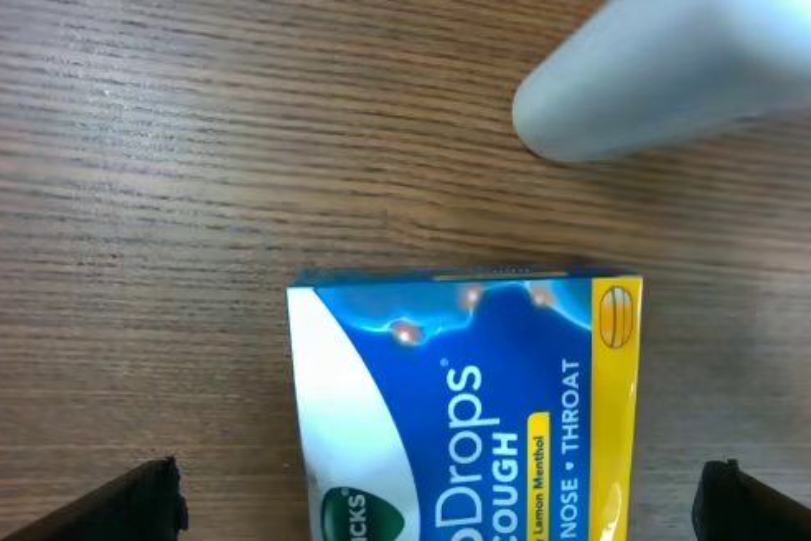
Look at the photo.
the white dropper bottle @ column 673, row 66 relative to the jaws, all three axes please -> right 29 mm / up 69 mm / back 1 mm
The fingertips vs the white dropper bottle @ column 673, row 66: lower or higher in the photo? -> lower
